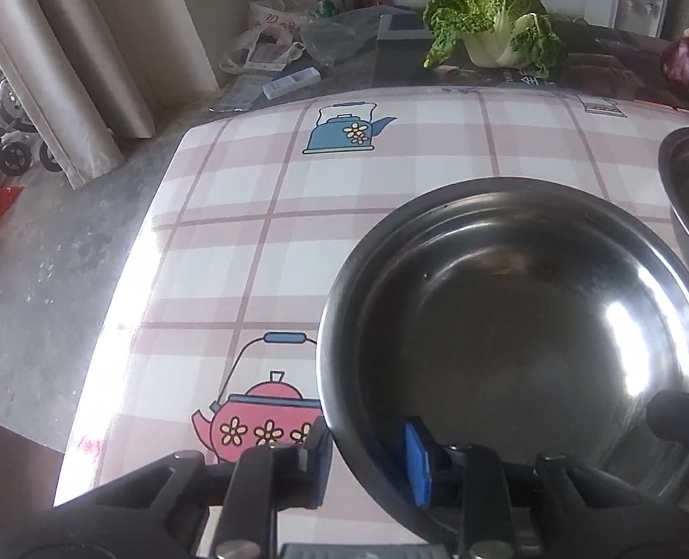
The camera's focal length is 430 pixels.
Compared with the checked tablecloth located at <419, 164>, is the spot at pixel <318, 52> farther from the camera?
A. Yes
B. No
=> A. Yes
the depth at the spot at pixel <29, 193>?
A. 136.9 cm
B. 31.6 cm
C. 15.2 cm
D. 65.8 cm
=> A. 136.9 cm
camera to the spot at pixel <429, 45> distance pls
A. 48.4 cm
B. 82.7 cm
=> A. 48.4 cm
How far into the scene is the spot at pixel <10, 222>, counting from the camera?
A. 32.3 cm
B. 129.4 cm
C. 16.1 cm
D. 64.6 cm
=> B. 129.4 cm
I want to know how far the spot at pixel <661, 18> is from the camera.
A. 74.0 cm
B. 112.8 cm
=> B. 112.8 cm
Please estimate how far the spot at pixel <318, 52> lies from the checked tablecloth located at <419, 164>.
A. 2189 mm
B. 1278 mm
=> B. 1278 mm
